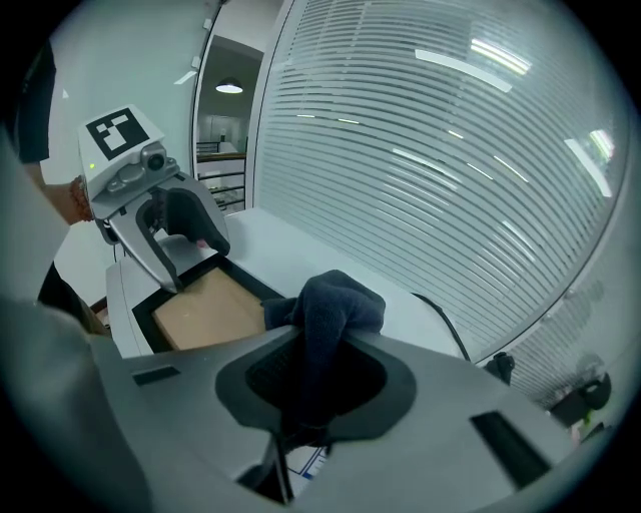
How far into the scene is the spot at pixel (296, 186), counting from the camera? Tell me briefly.
0.472 meters.
Tell me the distance from the camera to the spot at pixel (241, 146). Tell me briefly.
About 5.437 meters.
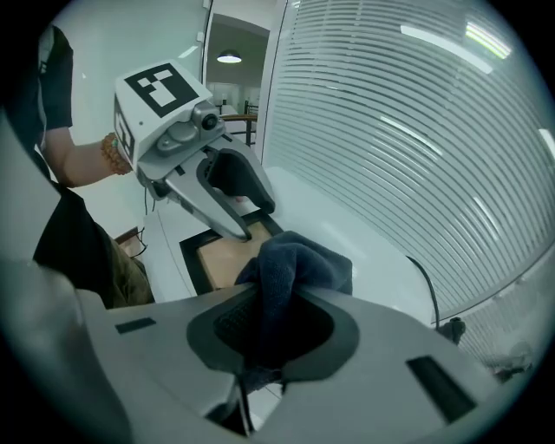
How far into the scene is the spot at pixel (270, 274), counting from the camera? Tell me briefly.
0.084 meters.
Tell me the distance from the camera to the spot at pixel (275, 289). Tell me briefly.
About 0.078 meters.
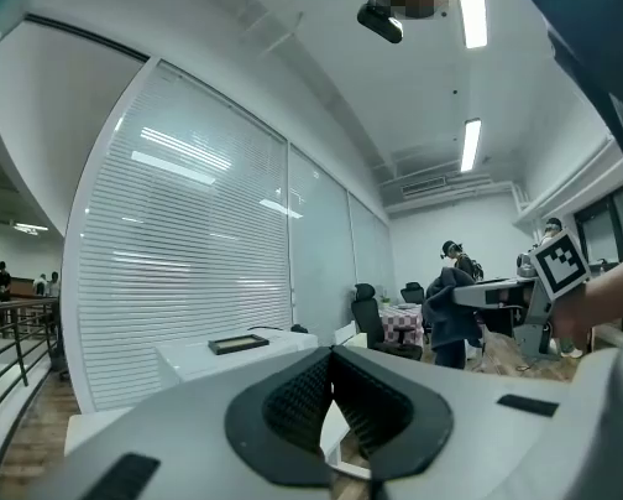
How far into the scene is the spot at pixel (267, 152), counting from the camera? Tell me briefly.
1.287 meters.
Tell me the distance from the camera to the spot at pixel (488, 162). Tell me briefly.
About 2.376 meters.
